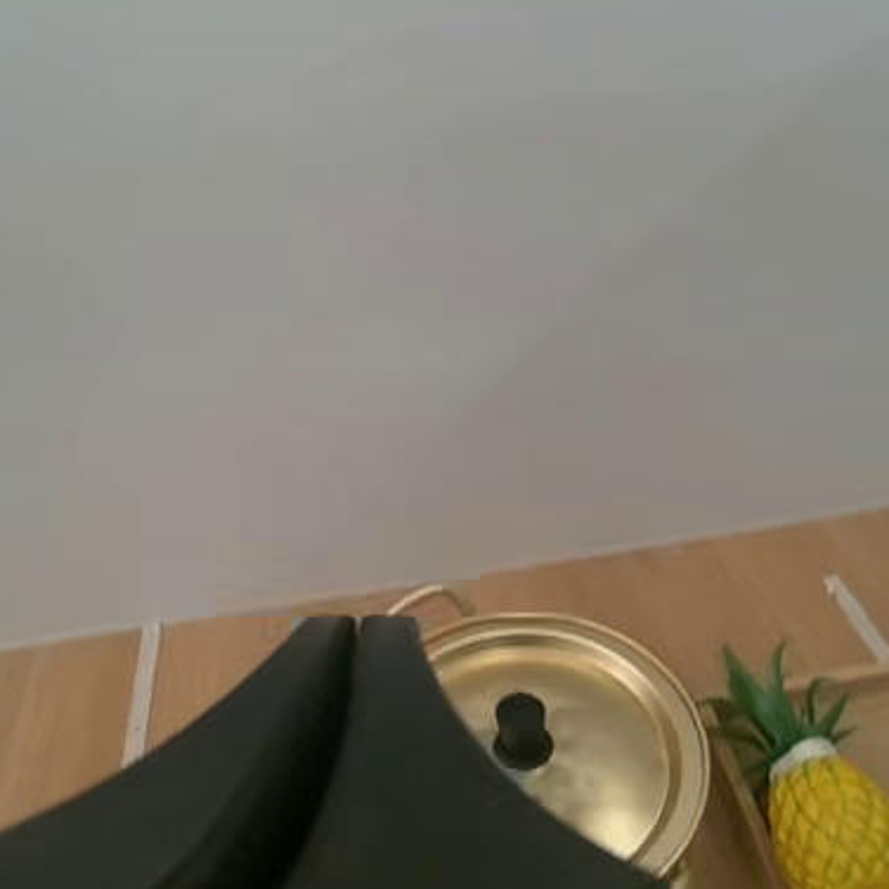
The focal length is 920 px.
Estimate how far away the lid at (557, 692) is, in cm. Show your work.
Real size ≈ 15.2 cm
Opposite edges: (482, 617), (694, 829)
Size in pixels = sqrt((694 - 482)^2 + (829 - 617)^2) = 300 px
Distance = focal length * real size / size in pixels = 920 * 15.2 / 300 = 46.6 cm
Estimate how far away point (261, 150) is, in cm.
45.7
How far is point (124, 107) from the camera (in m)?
0.44
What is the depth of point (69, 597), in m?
0.59
